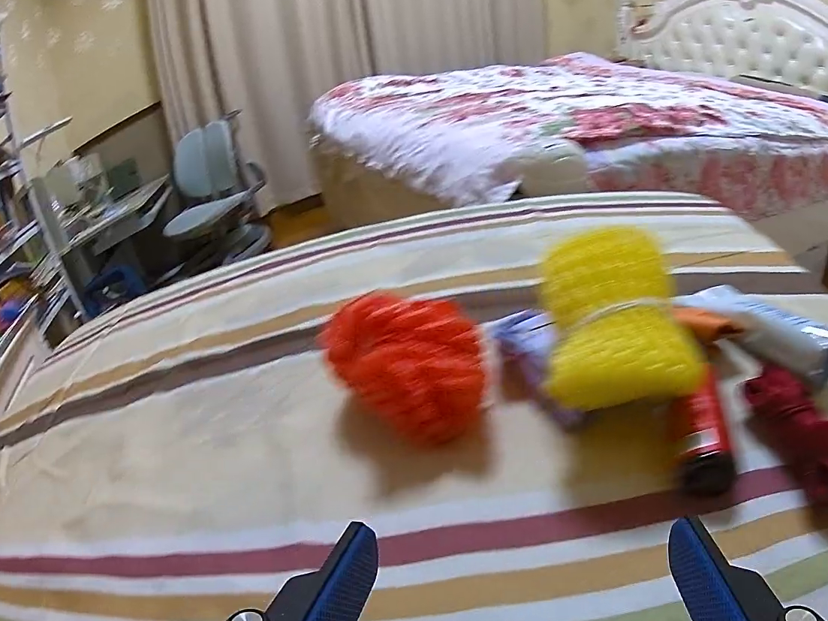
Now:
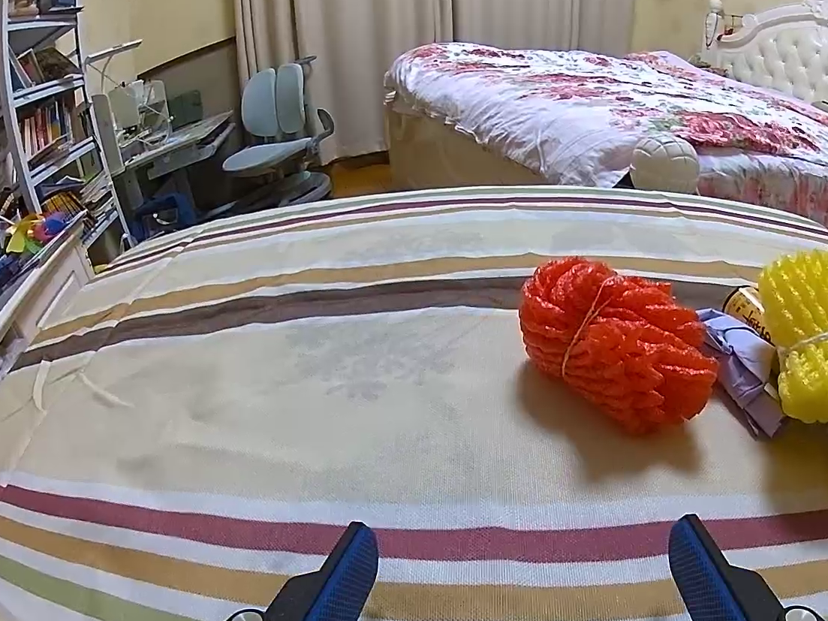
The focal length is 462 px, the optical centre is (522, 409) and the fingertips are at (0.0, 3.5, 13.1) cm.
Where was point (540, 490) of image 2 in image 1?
[342, 507]
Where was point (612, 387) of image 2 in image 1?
[388, 408]
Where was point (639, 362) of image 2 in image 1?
[400, 381]
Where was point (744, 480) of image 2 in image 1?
[540, 477]
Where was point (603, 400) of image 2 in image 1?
[394, 420]
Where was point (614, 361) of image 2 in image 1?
[383, 384]
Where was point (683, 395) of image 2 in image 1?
[451, 404]
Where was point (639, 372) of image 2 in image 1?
[406, 389]
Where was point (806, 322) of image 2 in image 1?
[582, 304]
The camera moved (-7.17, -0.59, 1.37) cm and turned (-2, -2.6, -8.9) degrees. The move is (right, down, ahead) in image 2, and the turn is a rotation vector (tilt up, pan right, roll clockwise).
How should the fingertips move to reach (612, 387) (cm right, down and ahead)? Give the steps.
In image 1: (388, 408)
Lens distortion: small
Without the rotation = (388, 408) rotated by (2, 2.6, 8.9) degrees = (413, 373)
Disparity in x = 413 - 612 = -199 px
Pixels from centre = 413 - 522 = -109 px
Depth = (focal length · move right - pixels from centre · move ahead) / disparity = (462 · (-7.17) - (-109) · 1.37) / (-199) = (-3312.54 - (-149.33)) / (-199) = -3163.21 / (-199) = 15.9 cm
Right of the camera = (x - centre x) · depth / focal length = (612 - 522) · 15.9 / 462 = 3.1 cm
Down from the camera = (y - centre y) · depth / focal length = (387 - 409) · 15.9 / 462 = -0.8 cm
Offset = (right, down, depth) - fingertips = (3.1, -0.8, 15.9) - (0.0, 3.5, 13.1) = (3.1, -4.3, 2.8) cm
Would the fingertips close on that exact spot? no
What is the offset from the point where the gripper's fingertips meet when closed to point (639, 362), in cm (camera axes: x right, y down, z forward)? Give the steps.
In image 1: (400, 381)
Lens distortion: small
Without the rotation = (400, 381) rotated by (2, 2.6, 8.9) degrees = (429, 348)
Disparity in x = 429 - 639 = -210 px
Pixels from centre = 429 - 522 = -93 px
Depth = (focal length · move right - pixels from centre · move ahead) / disparity = (462 · (-7.17) - (-93) · 1.37) / (-210) = (-3312.54 - (-127.41)) / (-210) = -3185.13 / (-210) = 15.2 cm
Right of the camera = (x - centre x) · depth / focal length = (639 - 522) · 15.2 / 462 = 3.8 cm
Down from the camera = (y - centre y) · depth / focal length = (362 - 409) · 15.2 / 462 = -1.5 cm
Offset = (right, down, depth) - fingertips = (3.8, -1.5, 15.2) - (0.0, 3.5, 13.1) = (3.8, -5.0, 2.1) cm
Would the fingertips close on that exact spot? no
